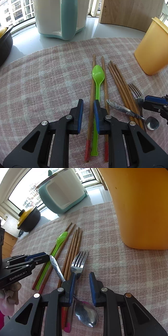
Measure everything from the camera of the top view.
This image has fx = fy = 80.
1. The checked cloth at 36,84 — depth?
It's about 0.133 metres away.
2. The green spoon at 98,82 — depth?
It's about 0.141 metres away.
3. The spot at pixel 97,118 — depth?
It's about 0.080 metres away.
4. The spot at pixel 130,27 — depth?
It's about 0.302 metres away.
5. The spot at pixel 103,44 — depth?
It's about 0.194 metres away.
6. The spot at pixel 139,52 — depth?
It's about 0.170 metres away.
